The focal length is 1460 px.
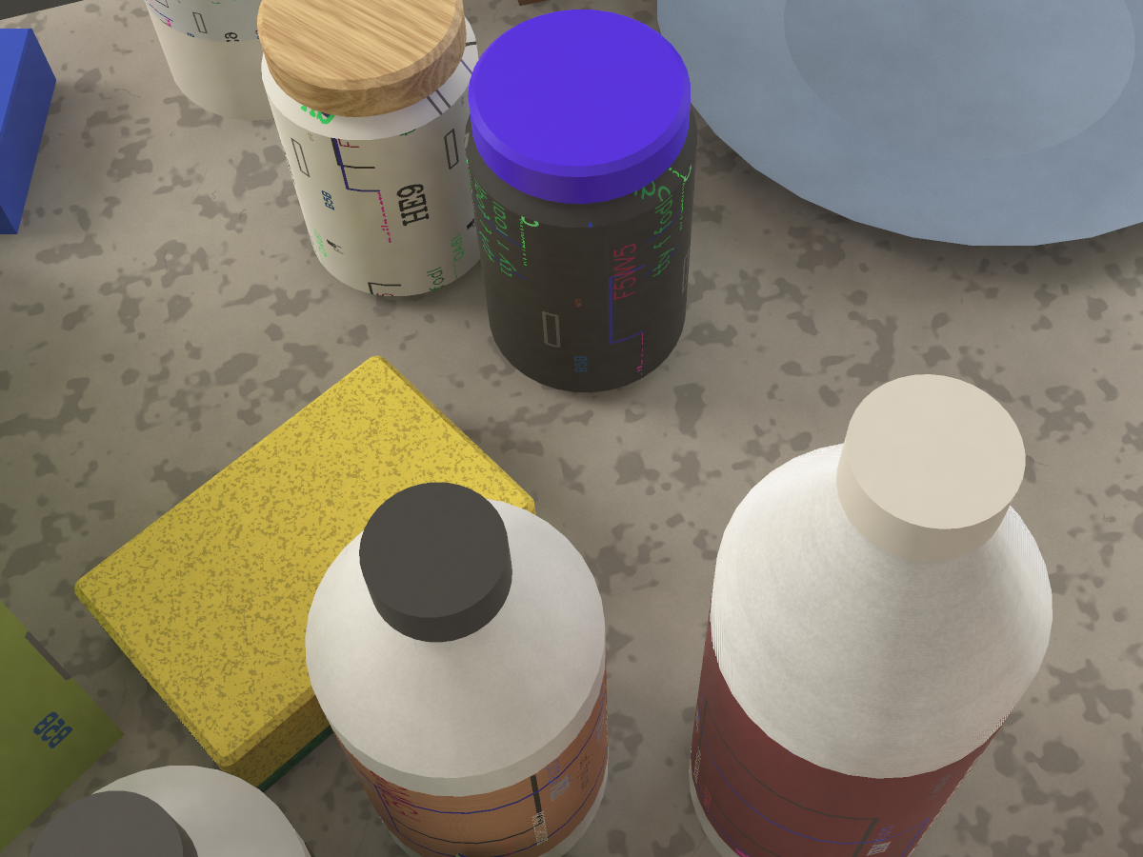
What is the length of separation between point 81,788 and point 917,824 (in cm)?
23.3

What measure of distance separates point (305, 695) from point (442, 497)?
0.120m

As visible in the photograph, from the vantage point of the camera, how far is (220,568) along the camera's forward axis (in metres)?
0.412

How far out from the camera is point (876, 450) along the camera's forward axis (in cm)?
24.7

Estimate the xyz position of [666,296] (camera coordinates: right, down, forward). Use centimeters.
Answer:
(2.9, -4.0, 44.3)

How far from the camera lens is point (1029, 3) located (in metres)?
0.553

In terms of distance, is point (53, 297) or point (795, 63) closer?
point (53, 297)

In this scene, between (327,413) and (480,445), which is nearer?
(327,413)

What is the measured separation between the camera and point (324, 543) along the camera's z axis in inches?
16.32

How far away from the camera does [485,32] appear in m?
0.559

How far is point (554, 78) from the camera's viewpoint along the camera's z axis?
0.396m

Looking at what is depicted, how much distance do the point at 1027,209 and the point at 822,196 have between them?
6.9 cm

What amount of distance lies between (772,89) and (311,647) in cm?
29.5

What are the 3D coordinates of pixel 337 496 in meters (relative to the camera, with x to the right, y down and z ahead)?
(-0.068, 0.020, 0.422)

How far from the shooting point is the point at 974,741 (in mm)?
290

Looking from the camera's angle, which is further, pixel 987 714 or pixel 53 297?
pixel 53 297

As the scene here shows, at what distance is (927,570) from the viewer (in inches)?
10.17
